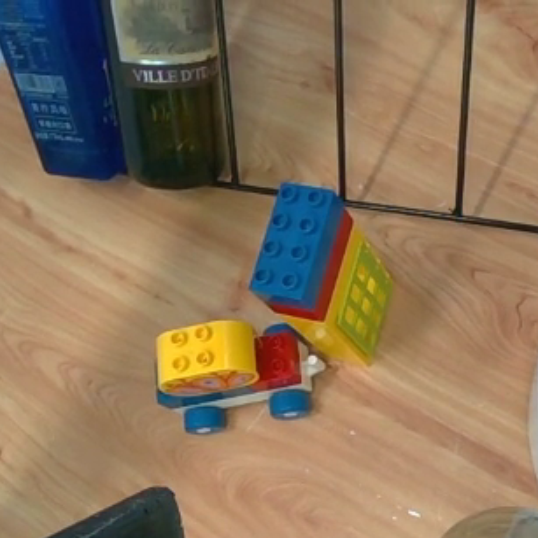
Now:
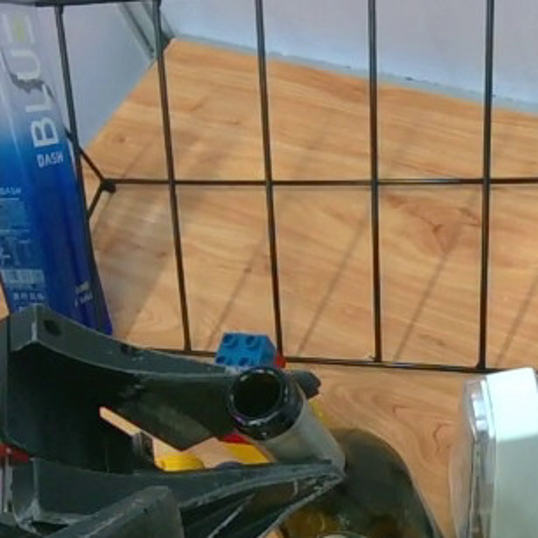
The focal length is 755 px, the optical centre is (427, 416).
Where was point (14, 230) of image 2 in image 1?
[27, 24]
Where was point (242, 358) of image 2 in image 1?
[304, 219]
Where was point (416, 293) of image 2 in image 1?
[505, 129]
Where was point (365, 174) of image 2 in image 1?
out of view
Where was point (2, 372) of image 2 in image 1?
moved
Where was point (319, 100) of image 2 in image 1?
out of view
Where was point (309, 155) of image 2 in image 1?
out of view
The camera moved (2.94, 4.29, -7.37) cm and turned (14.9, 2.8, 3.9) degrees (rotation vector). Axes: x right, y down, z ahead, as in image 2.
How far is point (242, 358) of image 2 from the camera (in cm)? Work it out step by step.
Same point in image 1: (304, 219)
Lens distortion: small
Without the rotation = (304, 219) rotated by (-14.9, -2.8, -3.9) degrees = (264, 428)
Shift in y = 428 - 358 = 70 px
Pixels from centre = 428 - 416 = 12 px
Depth = (focal length · move down - pixels from centre · move ahead) / shift = (755 · 4.29 - 12 · (-7.37)) / 70 = (3238.95 - (-88.44)) / 70 = 3327.39 / 70 = 47.5 cm
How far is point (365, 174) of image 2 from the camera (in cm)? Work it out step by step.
Same point in image 1: out of view, so can't triangulate
Estimated depth ≈ 72.1 cm
